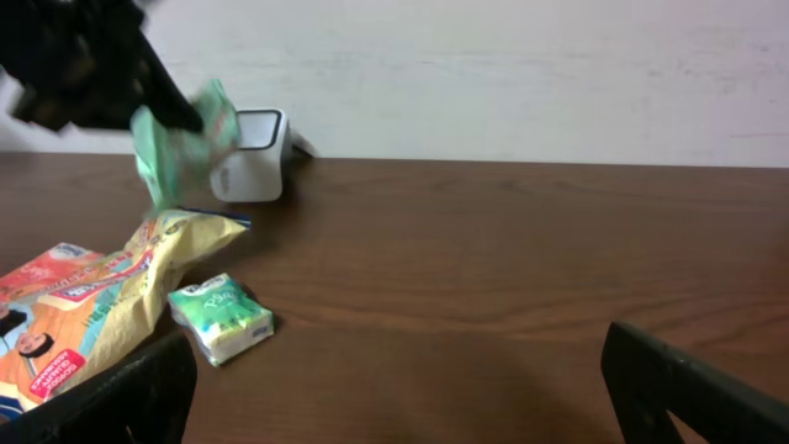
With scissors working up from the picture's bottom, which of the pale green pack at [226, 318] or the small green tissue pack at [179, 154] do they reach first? the pale green pack
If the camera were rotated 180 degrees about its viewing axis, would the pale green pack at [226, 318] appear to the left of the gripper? no
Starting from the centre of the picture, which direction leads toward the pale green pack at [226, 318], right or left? left
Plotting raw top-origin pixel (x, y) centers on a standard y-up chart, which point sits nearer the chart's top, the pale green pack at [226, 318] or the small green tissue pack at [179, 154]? the pale green pack
